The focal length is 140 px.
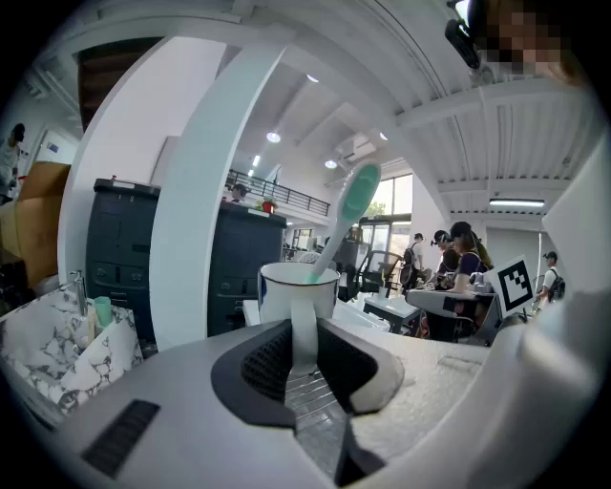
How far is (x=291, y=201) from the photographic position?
6554mm

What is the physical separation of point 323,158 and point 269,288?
24.386 ft

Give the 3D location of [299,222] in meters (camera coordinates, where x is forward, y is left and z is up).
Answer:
(7.119, 0.261, 1.130)

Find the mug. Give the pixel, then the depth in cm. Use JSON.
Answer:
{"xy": [297, 286], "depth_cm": 10.6}

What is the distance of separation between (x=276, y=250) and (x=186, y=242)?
1.901 ft

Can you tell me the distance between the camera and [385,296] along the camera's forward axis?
126.7 cm

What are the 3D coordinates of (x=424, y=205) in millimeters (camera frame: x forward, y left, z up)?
(3971, -4058, 1318)

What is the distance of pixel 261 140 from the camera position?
4942 mm

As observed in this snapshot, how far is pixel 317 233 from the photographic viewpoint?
7.264 m

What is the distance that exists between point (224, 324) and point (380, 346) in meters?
0.984

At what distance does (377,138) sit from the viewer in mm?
4230

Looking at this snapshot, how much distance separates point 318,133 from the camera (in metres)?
4.779

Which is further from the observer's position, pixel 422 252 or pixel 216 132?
pixel 422 252

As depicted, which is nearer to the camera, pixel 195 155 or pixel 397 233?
pixel 195 155

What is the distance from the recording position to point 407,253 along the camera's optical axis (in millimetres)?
3150

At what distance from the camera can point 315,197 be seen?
689.5cm

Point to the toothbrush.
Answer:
(347, 211)

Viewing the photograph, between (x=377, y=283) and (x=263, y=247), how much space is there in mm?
1679

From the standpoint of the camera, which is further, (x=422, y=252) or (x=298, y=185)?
(x=298, y=185)
